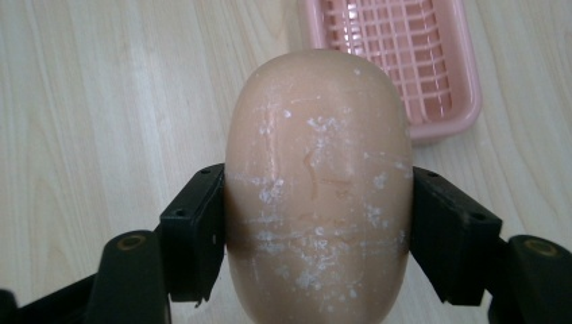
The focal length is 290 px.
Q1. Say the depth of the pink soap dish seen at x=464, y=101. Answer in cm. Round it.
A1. 16 cm

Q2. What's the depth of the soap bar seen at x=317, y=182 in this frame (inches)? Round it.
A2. 3 in

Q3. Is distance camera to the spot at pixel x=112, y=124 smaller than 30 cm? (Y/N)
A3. Y

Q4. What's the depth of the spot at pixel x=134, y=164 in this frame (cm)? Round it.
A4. 19 cm

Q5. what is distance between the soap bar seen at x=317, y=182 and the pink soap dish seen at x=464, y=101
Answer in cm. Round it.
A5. 13 cm

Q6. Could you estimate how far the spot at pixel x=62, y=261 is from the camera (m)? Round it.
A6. 0.18 m

